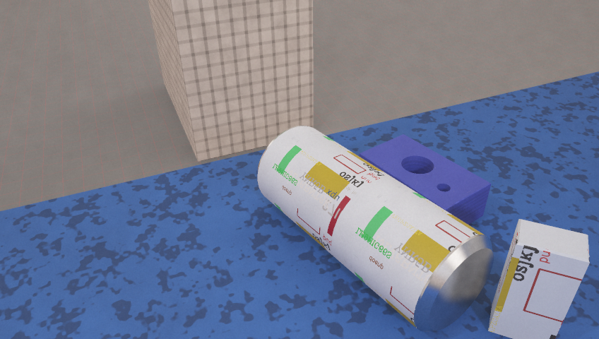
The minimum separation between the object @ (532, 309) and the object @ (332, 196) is 0.5 cm.
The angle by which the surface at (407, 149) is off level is 0°.
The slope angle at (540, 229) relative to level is 0°.
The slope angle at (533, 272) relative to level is 90°.
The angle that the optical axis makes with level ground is 35°.
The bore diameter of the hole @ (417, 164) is 2.0 cm.
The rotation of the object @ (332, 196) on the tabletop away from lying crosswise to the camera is 53°.
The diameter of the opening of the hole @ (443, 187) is 0.8 cm.
